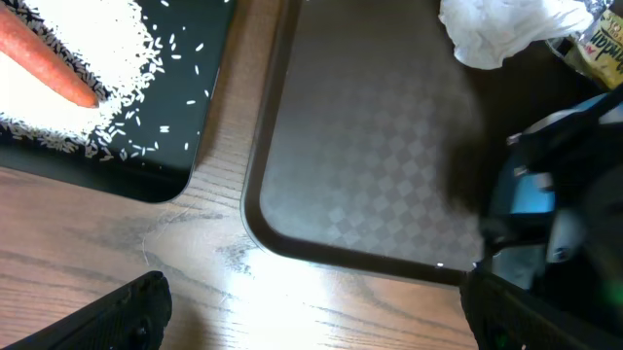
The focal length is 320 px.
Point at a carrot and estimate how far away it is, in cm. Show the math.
Position in the image: (22, 47)
Endpoints: (31, 73), (52, 51)
Span in pixels = sqrt((52 - 31)^2 + (73 - 51)^2) = 30 px
Actual span: about 2.0 cm
Depth = focal length * actual span / span in pixels = 320 * 2.0 / 30 = 21.3 cm
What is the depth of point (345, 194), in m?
0.274
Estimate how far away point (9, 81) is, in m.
0.230
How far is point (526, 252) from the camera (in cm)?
17.2
